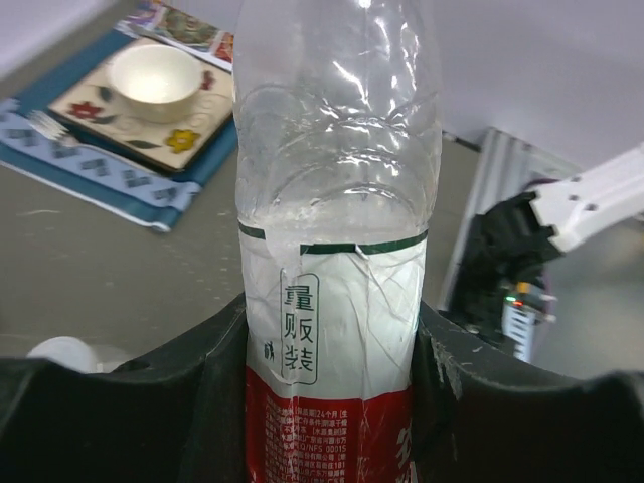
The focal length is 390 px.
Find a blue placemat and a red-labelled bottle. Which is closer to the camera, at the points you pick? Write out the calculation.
Blue placemat: pixel (102, 173), depth ≈ 51.6 cm
Red-labelled bottle: pixel (332, 303), depth ≈ 8.0 cm
Compare the depths: 8.0 < 51.6
Closer: red-labelled bottle
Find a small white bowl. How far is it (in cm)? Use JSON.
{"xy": [156, 78], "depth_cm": 54.6}
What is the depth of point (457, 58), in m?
0.640
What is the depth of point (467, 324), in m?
0.499
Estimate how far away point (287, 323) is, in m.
0.082
